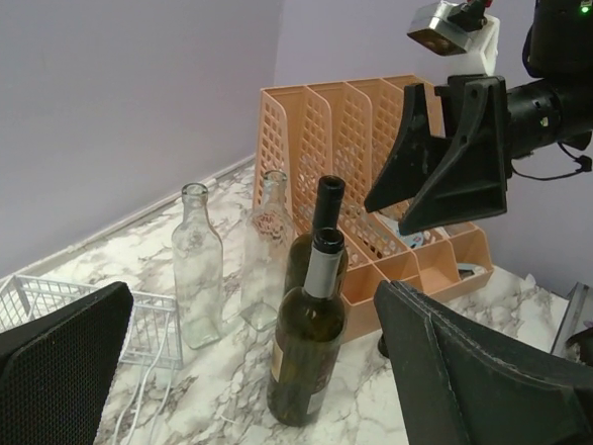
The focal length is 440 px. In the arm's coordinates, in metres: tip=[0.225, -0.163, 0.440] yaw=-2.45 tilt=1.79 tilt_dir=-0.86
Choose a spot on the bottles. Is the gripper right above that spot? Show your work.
Bottles: at (309, 332)
Where the gripper would land: below the image
Gap right in the image ~ 0.064 m
Gap up in the image ~ 0.184 m
Image right, in the arm's axes = (cos(yaw), sin(yaw)) = (cos(-2.45), sin(-2.45)) = (-0.770, -0.638)
Image up, in the arm's axes = (-sin(yaw), cos(yaw)) = (0.638, -0.770)
Move = gap right * image right + gap up * image up = 0.064 * (-0.770, -0.638) + 0.184 * (0.638, -0.770) = (0.068, -0.183) m
Goal = tip + move = (0.225, -0.163) + (0.068, -0.183) = (0.293, -0.346) m
Length of the move = sqrt(0.068**2 + (-0.183)**2) = 0.195 m
Lined up (within 0.02 m)? 0.195 >= 0.02, so no
